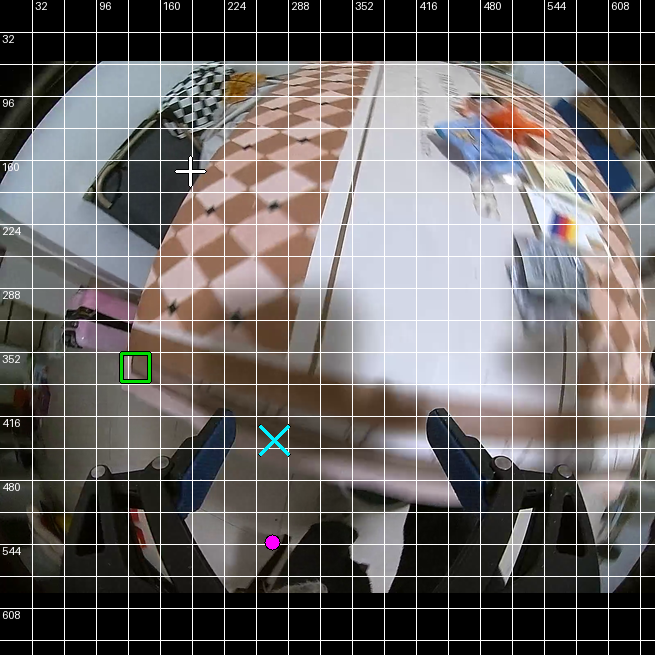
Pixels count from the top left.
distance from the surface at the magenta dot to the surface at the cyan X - 967mm
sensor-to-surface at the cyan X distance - 158mm
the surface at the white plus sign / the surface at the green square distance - 901mm
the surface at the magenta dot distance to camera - 746mm
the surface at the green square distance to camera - 194mm
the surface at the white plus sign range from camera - 694mm
